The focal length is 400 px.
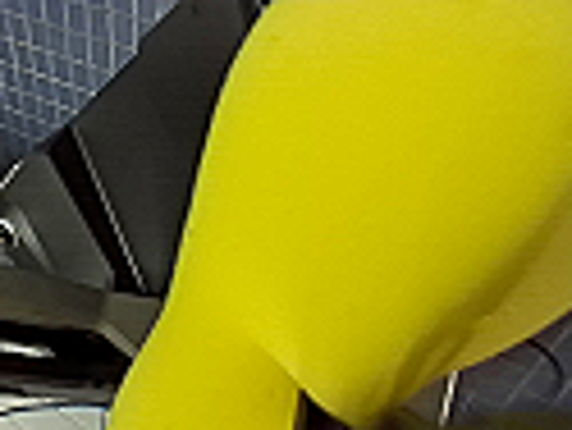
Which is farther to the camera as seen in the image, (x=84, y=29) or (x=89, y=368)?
(x=84, y=29)

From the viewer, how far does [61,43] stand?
2.411 ft

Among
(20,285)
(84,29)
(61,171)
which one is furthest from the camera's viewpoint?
(84,29)

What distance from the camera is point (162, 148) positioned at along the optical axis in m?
0.416

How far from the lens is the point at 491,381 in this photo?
2.374 ft

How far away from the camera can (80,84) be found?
76.1 cm

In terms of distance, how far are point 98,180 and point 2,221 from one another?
0.604ft

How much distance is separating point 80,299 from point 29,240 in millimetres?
327

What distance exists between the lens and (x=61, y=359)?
0.953ft

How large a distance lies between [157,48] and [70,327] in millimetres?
238

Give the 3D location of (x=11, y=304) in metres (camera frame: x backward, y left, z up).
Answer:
(-0.259, 0.184, -0.060)

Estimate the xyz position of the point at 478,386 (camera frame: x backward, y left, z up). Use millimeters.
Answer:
(-734, -348, -311)

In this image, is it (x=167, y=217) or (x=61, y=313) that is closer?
(x=61, y=313)

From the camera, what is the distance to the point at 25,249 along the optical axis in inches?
22.14

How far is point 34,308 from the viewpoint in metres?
0.269

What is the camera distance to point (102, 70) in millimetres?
725
